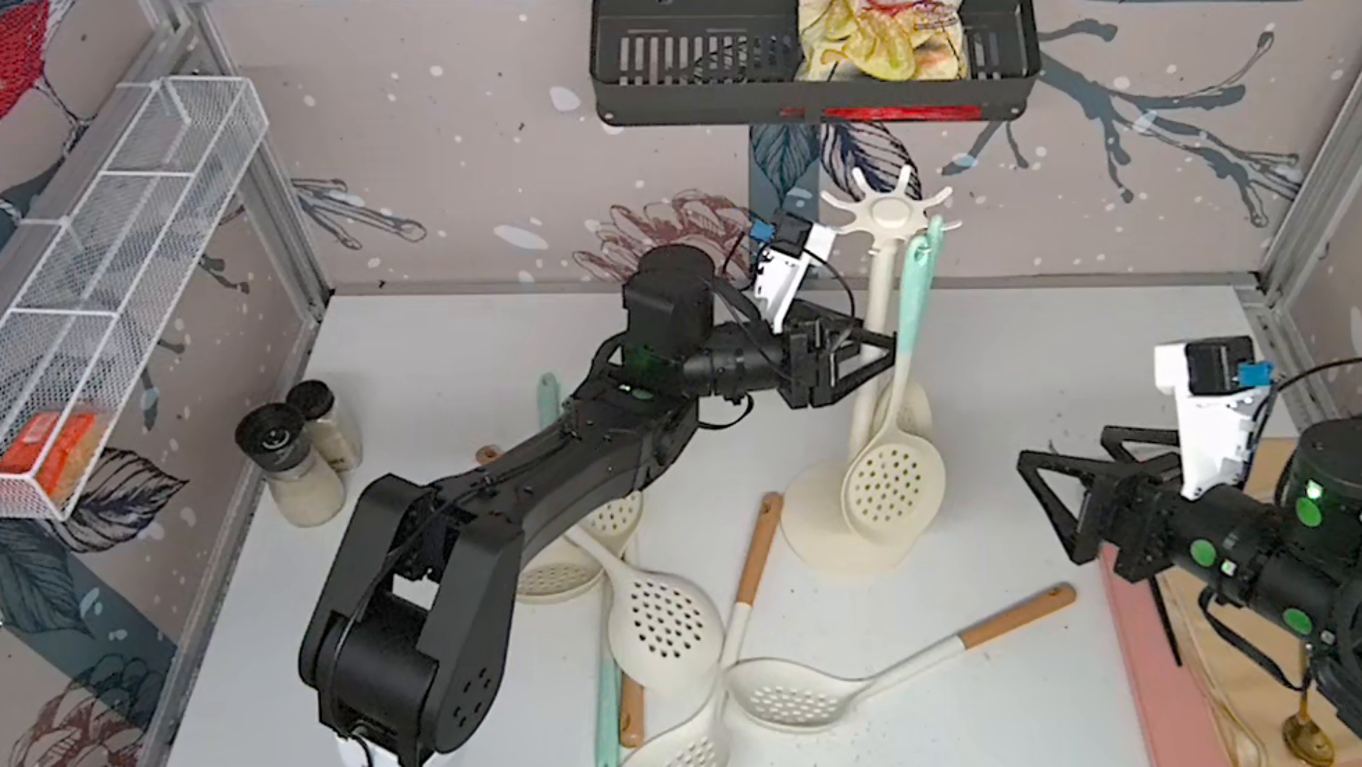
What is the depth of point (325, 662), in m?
0.532
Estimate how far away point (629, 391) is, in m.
0.742
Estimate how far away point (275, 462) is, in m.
0.938
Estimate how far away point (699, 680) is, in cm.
89.7
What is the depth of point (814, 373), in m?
0.774
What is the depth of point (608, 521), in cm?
100.3
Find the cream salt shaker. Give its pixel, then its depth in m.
(311, 396), 1.002 m
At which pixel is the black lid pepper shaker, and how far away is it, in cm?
(272, 435), 95.4 cm
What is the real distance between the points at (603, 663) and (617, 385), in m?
0.305
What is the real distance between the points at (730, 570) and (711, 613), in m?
0.057
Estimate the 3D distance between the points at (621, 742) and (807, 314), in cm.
40.1
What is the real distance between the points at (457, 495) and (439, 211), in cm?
72.6
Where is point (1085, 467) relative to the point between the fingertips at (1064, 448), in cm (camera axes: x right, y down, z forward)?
-1.4, 0.5, -8.2
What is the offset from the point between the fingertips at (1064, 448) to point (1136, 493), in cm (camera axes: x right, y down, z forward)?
1.0, 1.9, -10.1
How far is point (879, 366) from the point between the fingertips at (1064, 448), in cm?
16.9
